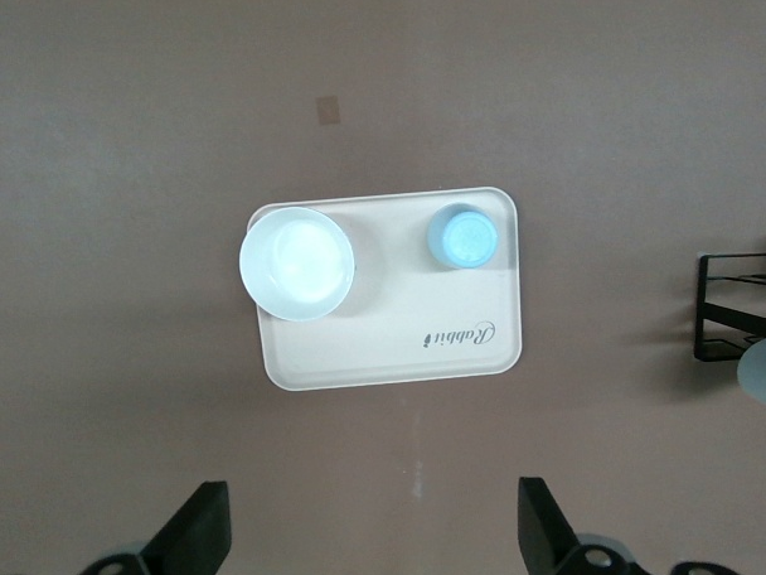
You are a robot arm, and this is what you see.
Which direction, left or right, do you sweep the light blue cup to get it farther from the gripper, as the camera sees it?
right
If the camera image were mistakenly flipped horizontally, would the light blue cup appear to the left or right of the gripper?
left
